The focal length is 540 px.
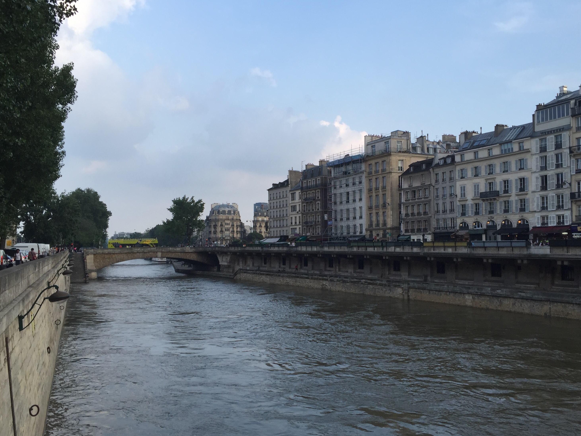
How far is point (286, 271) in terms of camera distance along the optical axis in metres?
74.2

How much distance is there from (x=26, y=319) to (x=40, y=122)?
18.7 metres

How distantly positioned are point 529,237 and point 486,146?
534 inches

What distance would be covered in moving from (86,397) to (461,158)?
201 ft

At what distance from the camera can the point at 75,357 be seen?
83.5 feet

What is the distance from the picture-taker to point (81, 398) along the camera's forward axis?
18657mm

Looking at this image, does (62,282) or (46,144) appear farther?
(62,282)

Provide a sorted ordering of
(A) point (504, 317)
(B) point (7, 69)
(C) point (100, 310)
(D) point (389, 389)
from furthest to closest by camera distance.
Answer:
(C) point (100, 310) → (A) point (504, 317) → (D) point (389, 389) → (B) point (7, 69)

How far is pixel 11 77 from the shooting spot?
50.2 feet

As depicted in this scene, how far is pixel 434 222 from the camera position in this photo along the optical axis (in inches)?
2955

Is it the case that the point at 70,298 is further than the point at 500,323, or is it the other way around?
the point at 70,298

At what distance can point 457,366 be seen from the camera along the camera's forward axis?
23002 mm

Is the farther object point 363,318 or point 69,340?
point 363,318

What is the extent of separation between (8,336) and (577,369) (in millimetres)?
21456

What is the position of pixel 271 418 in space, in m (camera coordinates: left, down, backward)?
(0.60, 6.26, -16.89)

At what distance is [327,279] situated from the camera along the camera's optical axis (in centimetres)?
5877

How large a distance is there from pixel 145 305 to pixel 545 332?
3263cm

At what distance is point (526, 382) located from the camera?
2025cm

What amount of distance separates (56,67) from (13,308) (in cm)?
2943

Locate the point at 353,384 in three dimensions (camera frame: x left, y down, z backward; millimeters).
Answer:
(-2399, 6310, -20437)

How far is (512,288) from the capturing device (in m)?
39.0

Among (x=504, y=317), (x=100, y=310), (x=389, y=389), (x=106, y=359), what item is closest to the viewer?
(x=389, y=389)

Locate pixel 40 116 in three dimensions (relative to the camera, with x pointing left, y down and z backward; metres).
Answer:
(12.54, -5.08, -27.53)
